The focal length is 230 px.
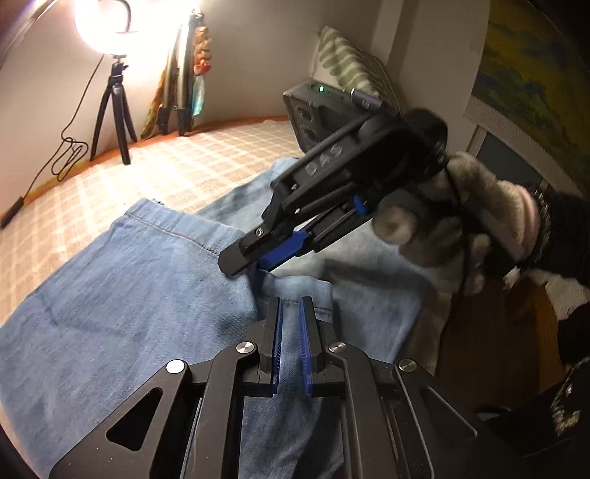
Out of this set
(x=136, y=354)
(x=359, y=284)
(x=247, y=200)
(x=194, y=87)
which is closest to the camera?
(x=136, y=354)

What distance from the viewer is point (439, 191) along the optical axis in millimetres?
97

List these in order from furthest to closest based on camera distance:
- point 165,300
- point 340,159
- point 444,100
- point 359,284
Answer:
point 444,100 > point 359,284 > point 165,300 > point 340,159

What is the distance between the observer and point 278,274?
191 millimetres

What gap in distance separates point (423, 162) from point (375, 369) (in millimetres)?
101

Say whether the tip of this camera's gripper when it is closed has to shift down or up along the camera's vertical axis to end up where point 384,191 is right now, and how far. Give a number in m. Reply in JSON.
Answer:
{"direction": "up", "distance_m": 0.064}

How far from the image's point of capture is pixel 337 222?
14.1cm

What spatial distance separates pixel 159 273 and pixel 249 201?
0.473 ft

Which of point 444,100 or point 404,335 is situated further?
point 444,100

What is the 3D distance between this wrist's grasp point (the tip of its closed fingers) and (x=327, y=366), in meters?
0.058

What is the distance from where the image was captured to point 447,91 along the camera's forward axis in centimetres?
89.0

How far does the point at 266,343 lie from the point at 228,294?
0.278 ft

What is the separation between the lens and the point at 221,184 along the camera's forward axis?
0.296 meters

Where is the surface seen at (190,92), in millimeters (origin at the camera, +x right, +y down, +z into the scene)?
(-216, -328, 371)

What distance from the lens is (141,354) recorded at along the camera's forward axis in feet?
0.405

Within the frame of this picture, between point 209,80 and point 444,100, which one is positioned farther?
point 444,100

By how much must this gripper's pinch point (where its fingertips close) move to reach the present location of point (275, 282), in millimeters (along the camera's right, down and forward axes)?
(-13, -5, 50)

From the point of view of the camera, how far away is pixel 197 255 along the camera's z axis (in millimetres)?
184

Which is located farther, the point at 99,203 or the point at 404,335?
the point at 99,203

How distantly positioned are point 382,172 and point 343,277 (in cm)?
11.9

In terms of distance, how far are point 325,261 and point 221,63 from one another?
0.517m

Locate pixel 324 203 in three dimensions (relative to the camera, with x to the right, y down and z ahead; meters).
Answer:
(0.017, -0.021, 0.114)

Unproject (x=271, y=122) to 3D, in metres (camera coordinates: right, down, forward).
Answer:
(-0.059, -0.358, 0.591)

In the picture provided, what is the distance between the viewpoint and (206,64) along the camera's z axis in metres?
0.347

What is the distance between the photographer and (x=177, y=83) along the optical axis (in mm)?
345

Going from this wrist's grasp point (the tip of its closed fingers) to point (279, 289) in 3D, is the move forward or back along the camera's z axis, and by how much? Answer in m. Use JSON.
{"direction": "forward", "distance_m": 0.048}

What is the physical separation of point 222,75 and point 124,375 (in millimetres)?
593
